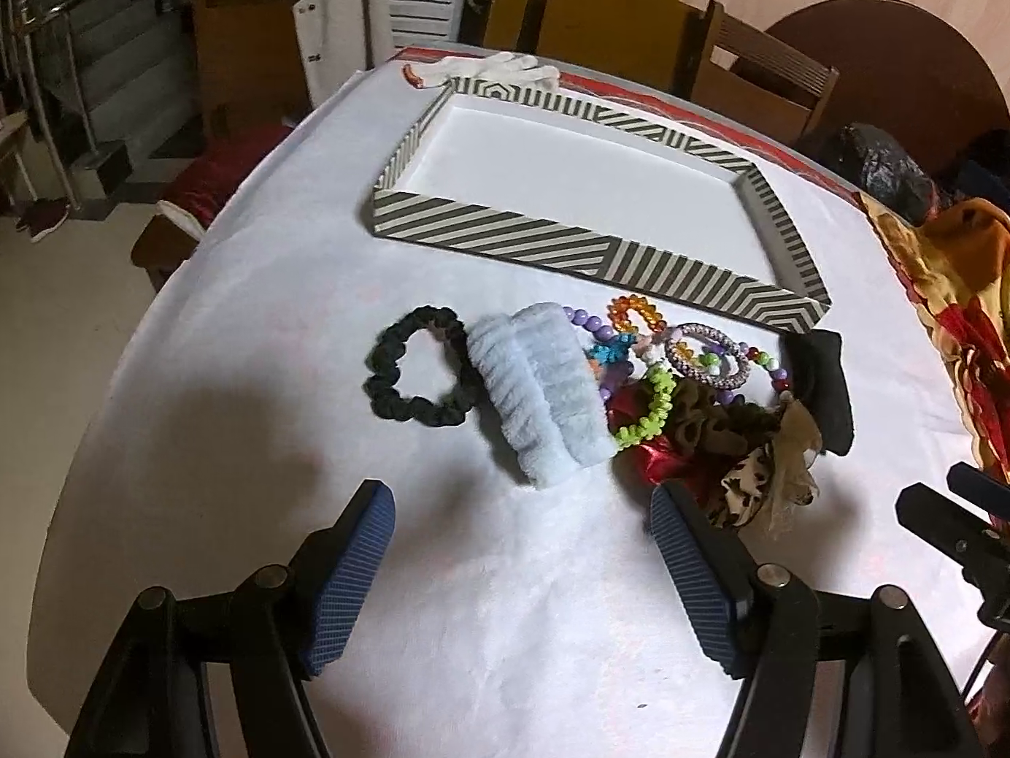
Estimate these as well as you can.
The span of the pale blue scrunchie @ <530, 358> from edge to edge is 0.045m.
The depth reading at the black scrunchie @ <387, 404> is 0.211m.
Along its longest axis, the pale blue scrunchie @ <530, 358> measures 0.076m.
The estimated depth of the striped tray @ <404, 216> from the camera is 0.257m.
